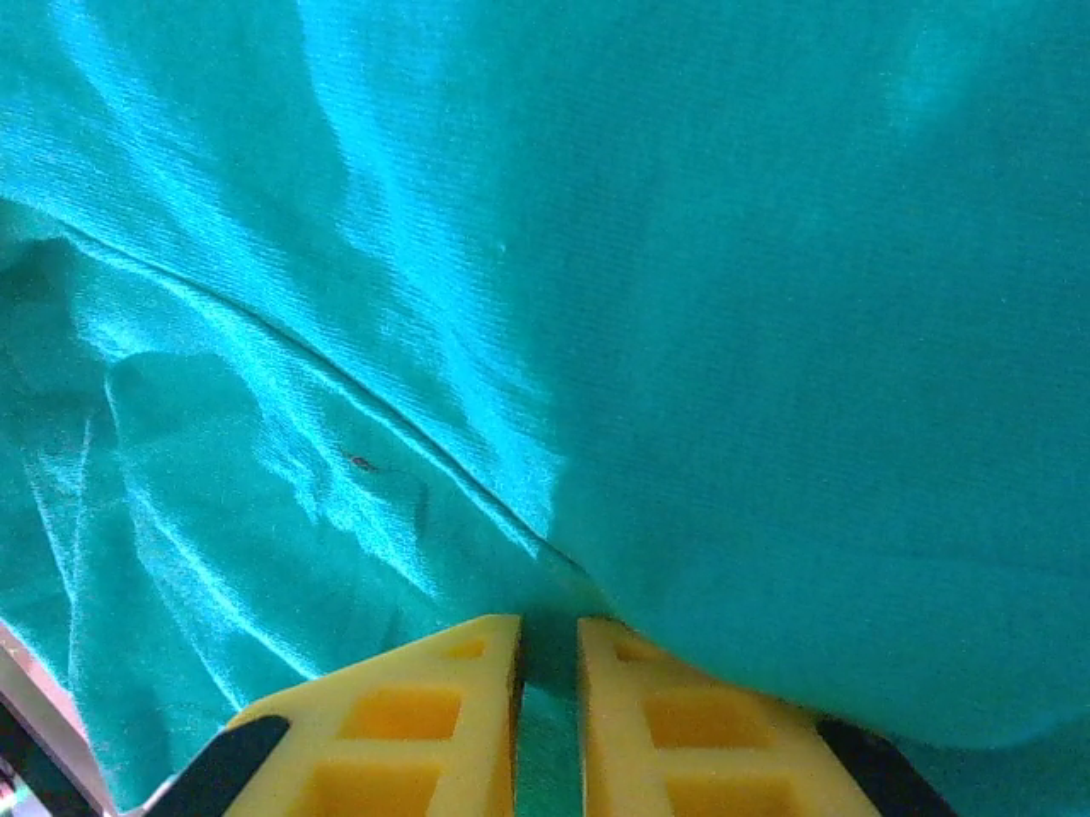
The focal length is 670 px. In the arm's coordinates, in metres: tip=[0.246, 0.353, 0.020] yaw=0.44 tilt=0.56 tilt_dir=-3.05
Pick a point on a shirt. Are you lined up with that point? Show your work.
Shirt: at (682, 307)
Where the gripper would land: (552, 646)
Error right in the picture: about 0.016 m
Error up in the picture: about 0.049 m
Picture right, in the arm's axes = (cos(yaw), sin(yaw)) = (cos(0.44), sin(0.44)) = (0.905, 0.426)
Picture up, in the arm's axes = (-sin(yaw), cos(yaw)) = (-0.426, 0.905)
Move = error right * picture right + error up * picture up = 0.016 * (0.905, 0.426) + 0.049 * (-0.426, 0.905) = (-0.006, 0.051) m
New position = tip + move = (0.246, 0.353) + (-0.006, 0.051) = (0.240, 0.404) m
Distance to move = sqrt((-0.006)^2 + 0.051^2) = 0.051 m
Lined up (within 0.02 m)? 0.051 >= 0.02, so no
